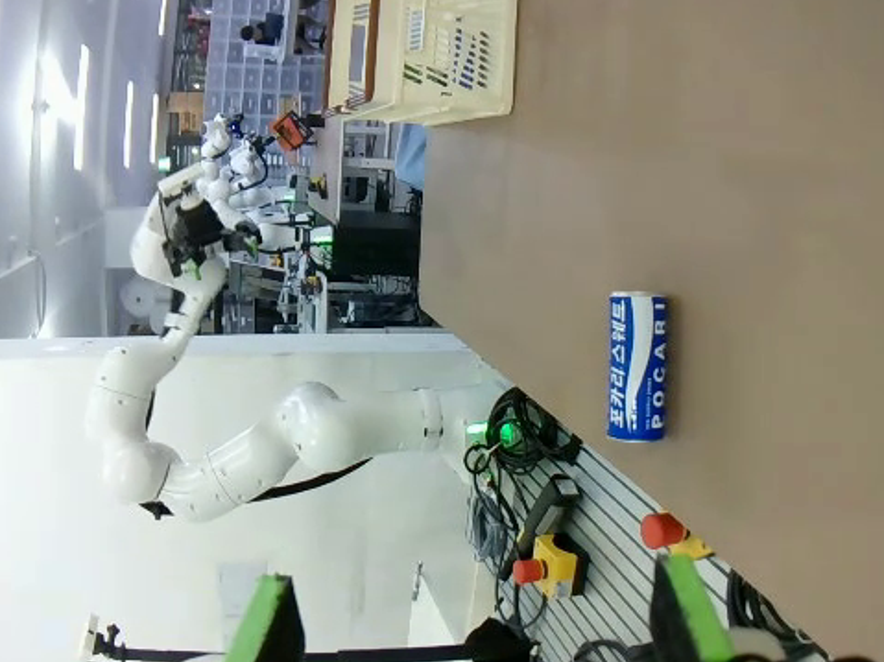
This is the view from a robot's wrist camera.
The direct distance between the Shopping basket at (427, 6) and the blue can at (639, 369) works out to fifty-six centimetres.
Measured end to end, the blue can at (639, 369) is approximately thirteen centimetres.
The range from the camera to the Shopping basket at (427, 6) is seventy-nine centimetres.
